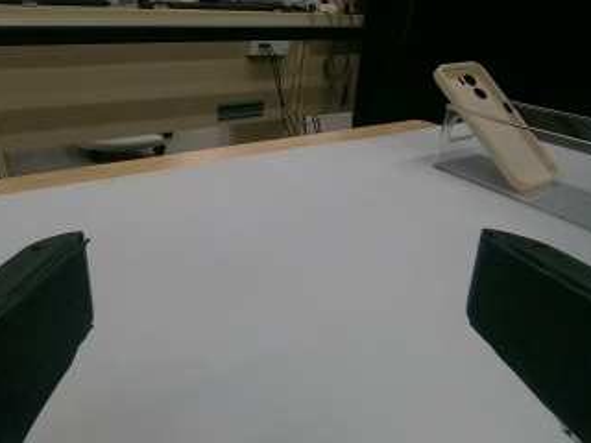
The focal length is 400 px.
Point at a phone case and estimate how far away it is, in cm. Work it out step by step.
Location: (466, 83)
Edge pixels: (452, 64), (542, 187)
Apparent span = sqrt((542 - 452)^2 + (187 - 64)^2) = 152 px
Actual span ≈ 17.4 cm
Distance from the camera = focal length * actual span / apparent span = 400 * 17.4 / 152 = 45.8 cm
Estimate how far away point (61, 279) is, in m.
0.079
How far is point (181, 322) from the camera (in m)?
0.239
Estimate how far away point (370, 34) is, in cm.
140.4
